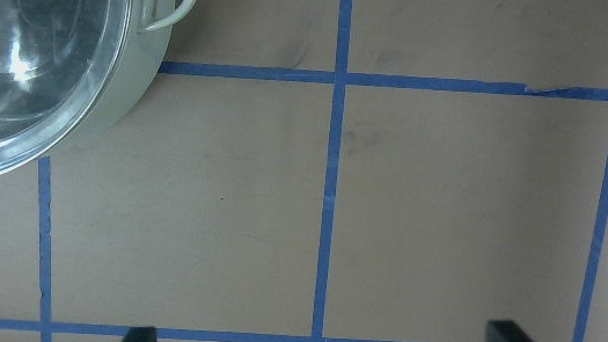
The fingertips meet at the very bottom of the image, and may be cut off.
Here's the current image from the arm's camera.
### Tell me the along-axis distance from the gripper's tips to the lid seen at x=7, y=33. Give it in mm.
243mm

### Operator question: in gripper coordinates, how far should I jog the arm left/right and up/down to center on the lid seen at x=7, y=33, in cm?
21.0cm left, then 11.2cm up

